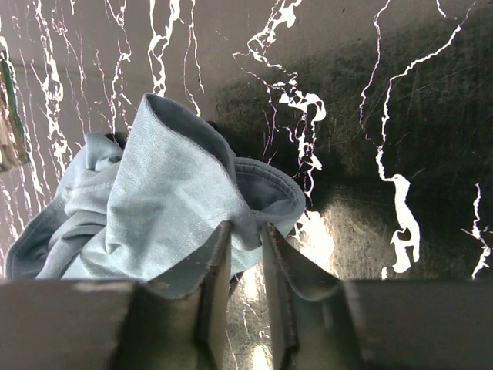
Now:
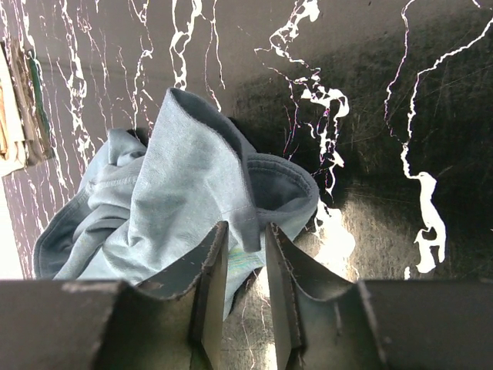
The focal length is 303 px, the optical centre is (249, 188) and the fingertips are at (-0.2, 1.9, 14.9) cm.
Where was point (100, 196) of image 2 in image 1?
[77, 202]
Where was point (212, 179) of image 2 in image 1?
[190, 187]
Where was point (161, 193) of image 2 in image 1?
[137, 200]
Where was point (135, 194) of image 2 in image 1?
[111, 201]
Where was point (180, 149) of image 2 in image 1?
[154, 158]
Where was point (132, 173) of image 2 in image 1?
[111, 178]
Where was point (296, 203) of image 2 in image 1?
[280, 206]
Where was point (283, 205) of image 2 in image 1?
[264, 208]
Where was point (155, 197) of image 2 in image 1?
[132, 204]
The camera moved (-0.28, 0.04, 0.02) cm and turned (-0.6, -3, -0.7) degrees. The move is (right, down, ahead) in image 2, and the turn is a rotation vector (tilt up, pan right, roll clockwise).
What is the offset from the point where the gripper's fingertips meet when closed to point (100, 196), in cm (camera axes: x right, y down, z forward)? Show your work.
Same point in image 1: (77, 202)
Lens distortion: small
With the camera's turn undone = (77, 202) rotated by (0.6, 3, 0.7) degrees = (97, 197)
Parallax in x = 97 − 100 = -3 px, too small to triangulate
Estimated depth ≈ 26.1 cm
Right of the camera ≈ -13.0 cm
Down from the camera ≈ 0.7 cm
From the fingertips = (right, down, depth) − fingertips = (-13.0, 0.7, 26.1) − (-0.2, 1.9, 14.9) = (-12.8, -1.2, 11.2) cm
Is that point where the fingertips would close? no
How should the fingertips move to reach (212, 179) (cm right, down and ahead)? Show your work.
Same point in image 1: (190, 187)
Lens distortion: small
With the camera's turn undone = (190, 187) rotated by (0.6, 3, 0.7) degrees = (206, 183)
Parallax in x = 206 − 212 = -6 px, too small to triangulate
Estimated depth ≈ 16.6 cm
Right of the camera = (x − centre x) × depth / focal length = (212 − 249) × 16.6 / 303 = -2.0 cm
Down from the camera = (y − centre y) × depth / focal length = (179 − 188) × 16.6 / 303 = -0.5 cm
From the fingertips = (right, down, depth) − fingertips = (-2.0, -0.5, 16.6) − (-0.2, 1.9, 14.9) = (-1.8, -2.4, 1.7) cm
Is that point where the fingertips would close? no
